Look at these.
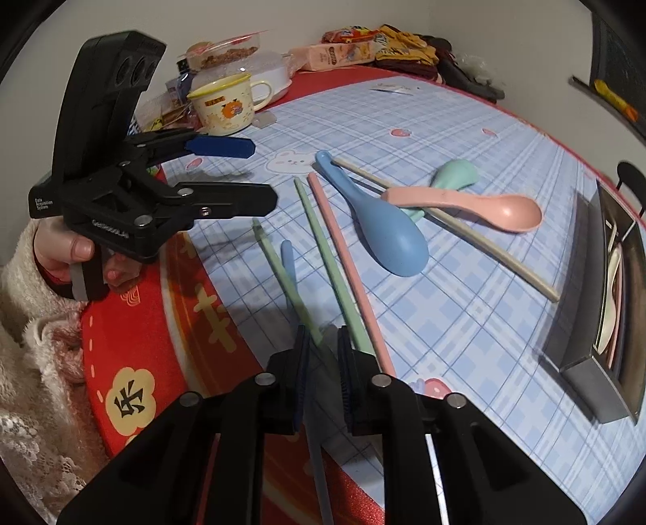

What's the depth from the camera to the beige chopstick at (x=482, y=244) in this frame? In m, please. The distance between the camera and the beige chopstick at (x=482, y=244) comes out to 0.154 metres.
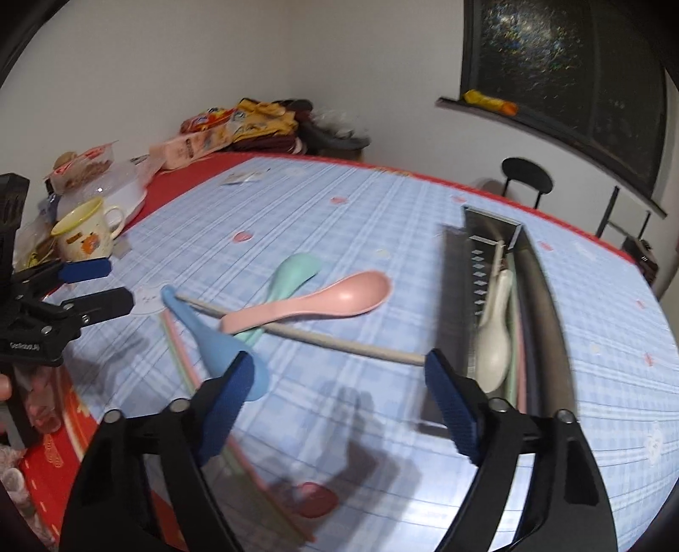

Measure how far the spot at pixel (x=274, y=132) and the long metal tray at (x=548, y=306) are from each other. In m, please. The 3D distance between the spot at pixel (x=274, y=132) and the long metal tray at (x=548, y=306) comes to 0.877 metres.
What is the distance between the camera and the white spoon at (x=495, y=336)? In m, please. From the viewpoint of this photo, the white spoon at (x=495, y=336) is 0.184 metres away.
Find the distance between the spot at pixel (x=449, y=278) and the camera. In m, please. The range from the camera to the spot at pixel (x=449, y=278) is 0.261 metres.
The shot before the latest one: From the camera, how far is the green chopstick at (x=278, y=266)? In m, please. The depth of the green chopstick at (x=278, y=266) is 0.169 metres.
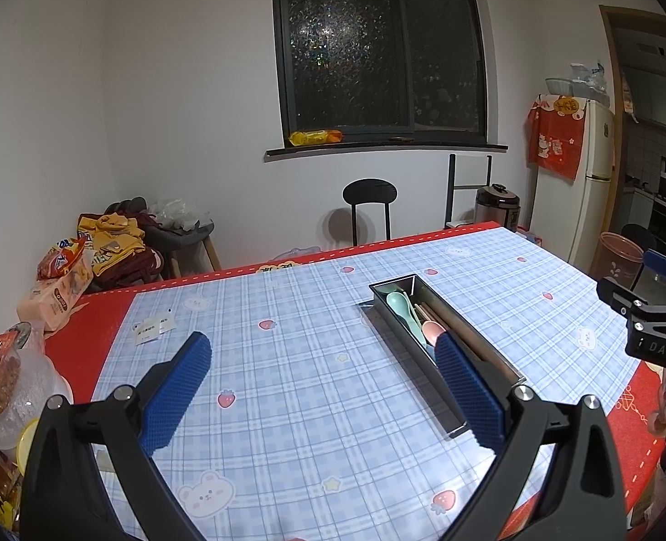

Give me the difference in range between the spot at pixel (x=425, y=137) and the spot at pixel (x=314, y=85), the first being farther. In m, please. Compared with the spot at pixel (x=314, y=85), the spot at pixel (x=425, y=137) is farther from the lens by 0.267 metres.
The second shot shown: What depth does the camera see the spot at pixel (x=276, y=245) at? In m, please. Judging by eye, the spot at pixel (x=276, y=245) is 0.299 metres from the camera.
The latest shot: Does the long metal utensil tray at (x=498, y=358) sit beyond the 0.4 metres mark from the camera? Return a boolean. False
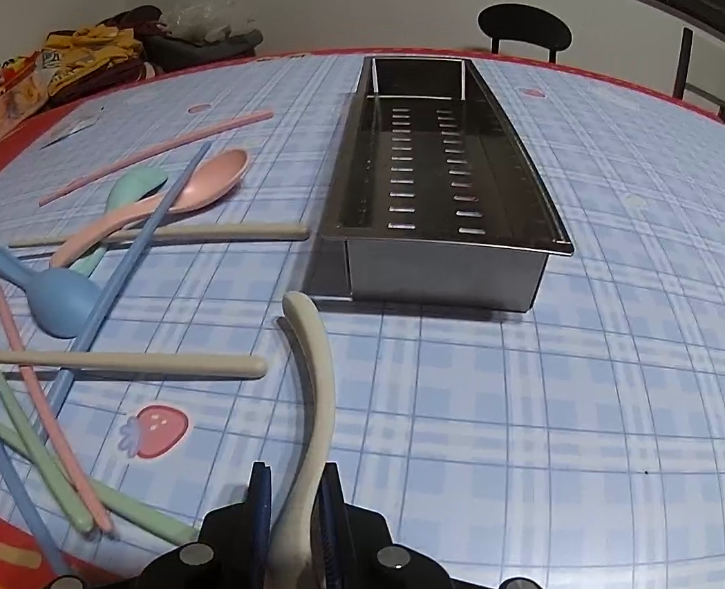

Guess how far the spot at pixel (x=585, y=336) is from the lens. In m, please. The scene depth at the spot at pixel (x=585, y=336) is 0.170 metres.
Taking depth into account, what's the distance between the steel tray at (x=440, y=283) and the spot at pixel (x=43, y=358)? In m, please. The distance separating the steel tray at (x=440, y=283) and the spot at pixel (x=43, y=358) is roughly 0.181 metres.
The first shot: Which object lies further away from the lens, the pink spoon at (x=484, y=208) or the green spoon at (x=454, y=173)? Measured from the camera, the farther of the pink spoon at (x=484, y=208) and the green spoon at (x=454, y=173) is the green spoon.
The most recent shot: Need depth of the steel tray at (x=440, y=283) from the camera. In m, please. The photo places the steel tray at (x=440, y=283) at a depth of 0.174 metres.
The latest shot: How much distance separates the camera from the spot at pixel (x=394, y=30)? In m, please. The spot at pixel (x=394, y=30) appears at a camera distance of 1.107 metres.
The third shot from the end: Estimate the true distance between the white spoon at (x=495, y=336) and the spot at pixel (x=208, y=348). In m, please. The segment joining the white spoon at (x=495, y=336) and the spot at pixel (x=208, y=348) has a length of 0.227 metres.
